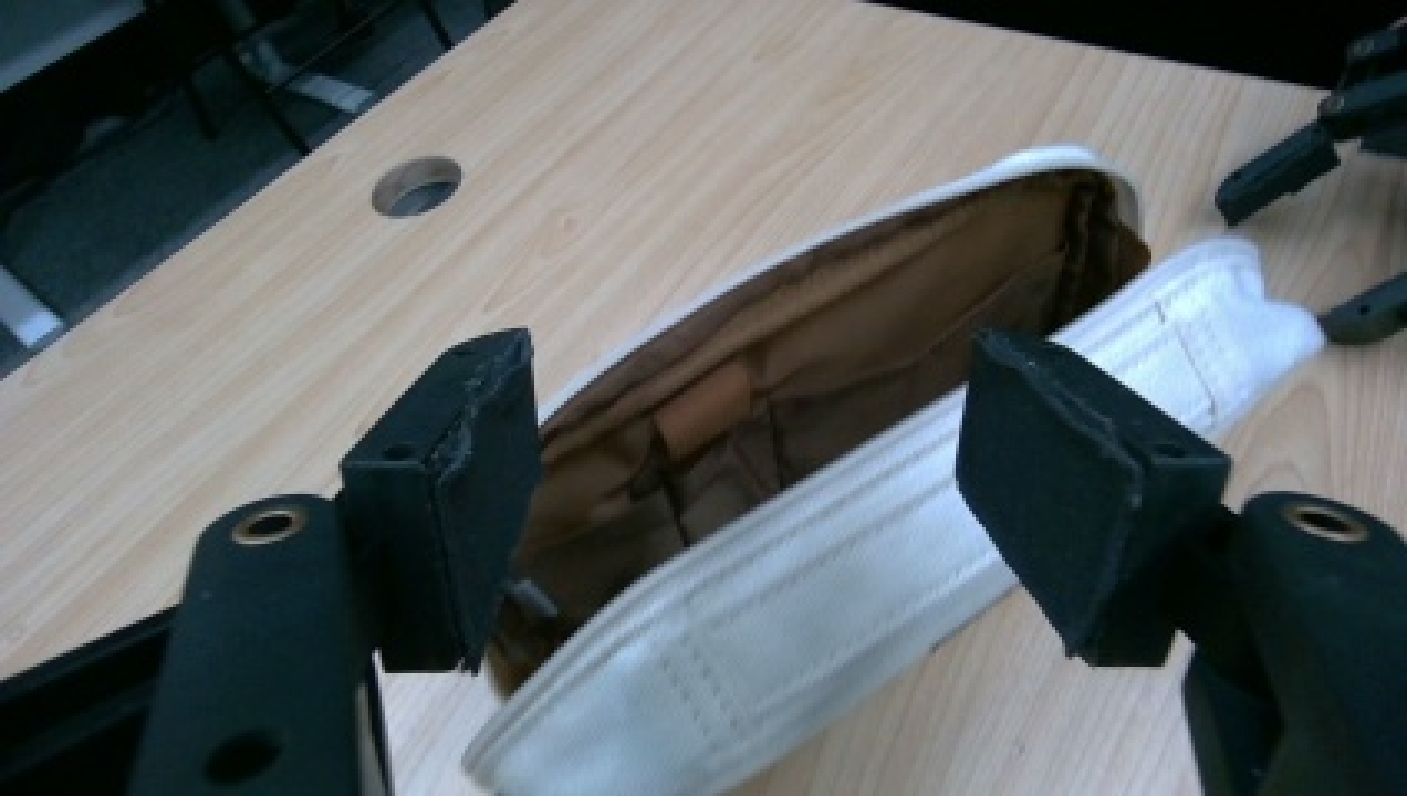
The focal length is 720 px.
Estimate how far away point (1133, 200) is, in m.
0.208
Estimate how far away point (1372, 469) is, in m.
0.230
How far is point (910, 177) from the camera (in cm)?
33.9
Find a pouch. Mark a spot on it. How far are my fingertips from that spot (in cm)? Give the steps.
Where the fingertips would meet: at (769, 439), depth ≈ 11.2 cm
Pouch: at (758, 555), depth ≈ 12.6 cm
Forward = object depth - fingertip depth = 12.6 - 11.2 = 1.4 cm
Right of the fingertips ≈ -0.1 cm
Down from the fingertips ≈ 2.1 cm
Distance = √(forward² + right² + down²) = √(1.4² + (-0.1)² + 2.1²) = 2.5 cm
